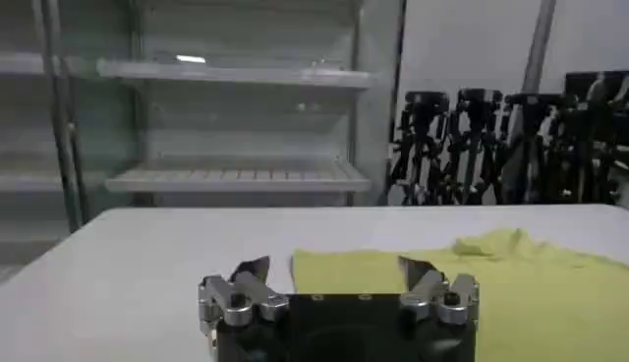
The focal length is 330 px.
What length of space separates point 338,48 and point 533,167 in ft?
3.24

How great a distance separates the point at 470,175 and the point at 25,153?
6.041ft

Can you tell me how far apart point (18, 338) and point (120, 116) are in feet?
3.51

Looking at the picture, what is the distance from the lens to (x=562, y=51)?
1783 millimetres

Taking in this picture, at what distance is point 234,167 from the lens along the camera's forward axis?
1277 millimetres

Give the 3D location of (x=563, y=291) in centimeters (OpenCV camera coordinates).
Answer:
(32.7, 14.0, 42.4)

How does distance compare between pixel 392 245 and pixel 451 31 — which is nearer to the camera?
pixel 392 245

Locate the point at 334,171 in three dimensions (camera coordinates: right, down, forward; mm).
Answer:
(75, -53, 1290)

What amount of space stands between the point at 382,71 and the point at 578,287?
0.83 metres

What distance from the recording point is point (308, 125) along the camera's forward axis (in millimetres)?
1447

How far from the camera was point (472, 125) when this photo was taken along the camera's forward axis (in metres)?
1.39

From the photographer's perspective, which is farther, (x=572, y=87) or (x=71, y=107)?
(x=572, y=87)

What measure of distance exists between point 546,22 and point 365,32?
1.13 metres

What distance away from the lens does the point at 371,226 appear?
61.7 cm

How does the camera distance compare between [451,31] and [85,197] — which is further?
[451,31]

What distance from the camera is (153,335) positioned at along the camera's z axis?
0.32 metres

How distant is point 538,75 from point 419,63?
71.1 centimetres

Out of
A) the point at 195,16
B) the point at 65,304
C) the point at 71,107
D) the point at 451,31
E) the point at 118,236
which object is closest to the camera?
the point at 65,304

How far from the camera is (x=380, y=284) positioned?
42.3cm

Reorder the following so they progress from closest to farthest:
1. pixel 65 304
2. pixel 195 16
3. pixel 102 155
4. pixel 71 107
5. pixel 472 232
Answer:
pixel 65 304 → pixel 472 232 → pixel 71 107 → pixel 102 155 → pixel 195 16

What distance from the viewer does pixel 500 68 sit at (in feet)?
5.75

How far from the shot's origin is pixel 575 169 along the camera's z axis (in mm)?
1429

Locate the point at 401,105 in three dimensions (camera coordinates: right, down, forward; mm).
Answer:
(427, -394, 1613)
